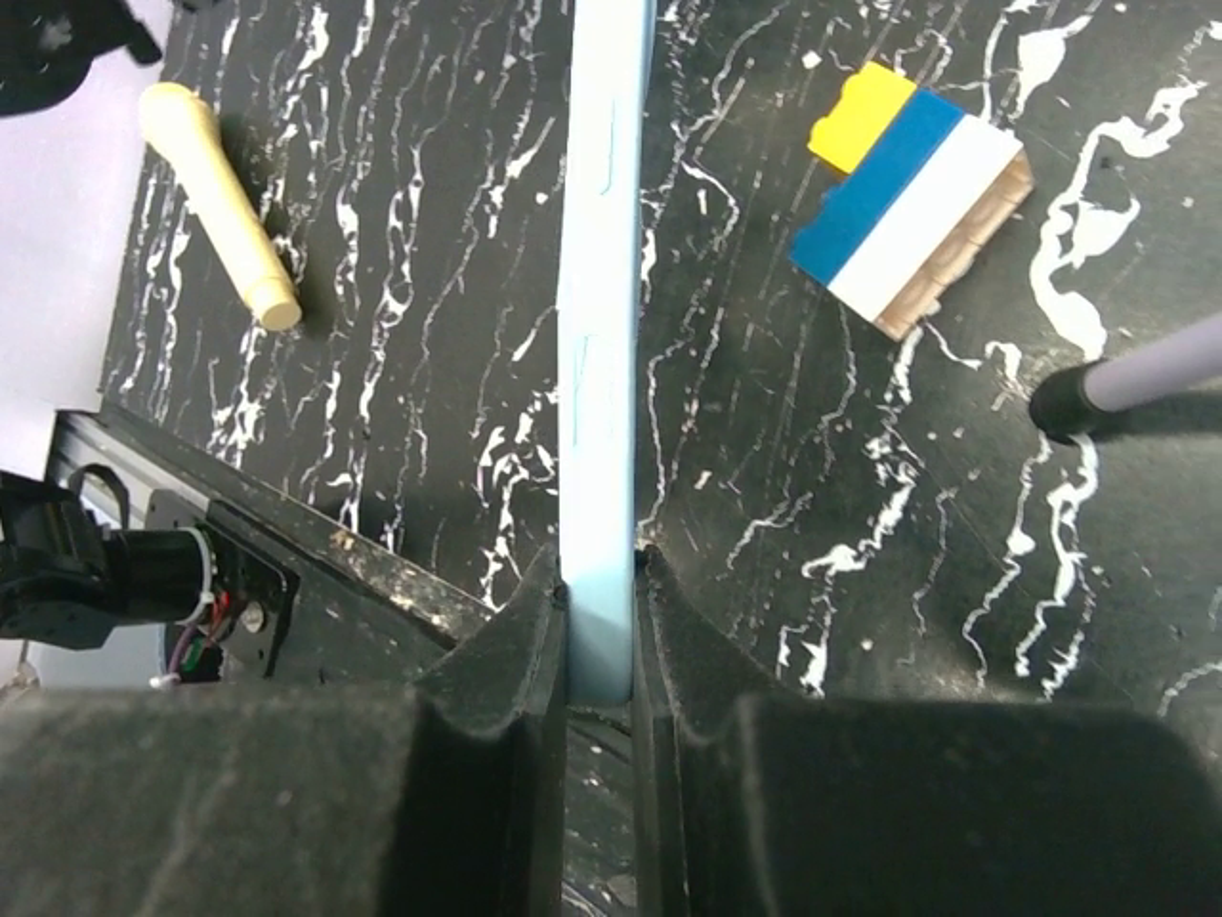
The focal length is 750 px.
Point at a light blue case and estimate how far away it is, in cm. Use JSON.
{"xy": [613, 29], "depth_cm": 11.7}
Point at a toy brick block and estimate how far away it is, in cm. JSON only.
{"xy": [875, 94], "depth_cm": 23.6}
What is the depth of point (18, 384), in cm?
65.7
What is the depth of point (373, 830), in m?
0.034
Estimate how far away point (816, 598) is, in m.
0.268
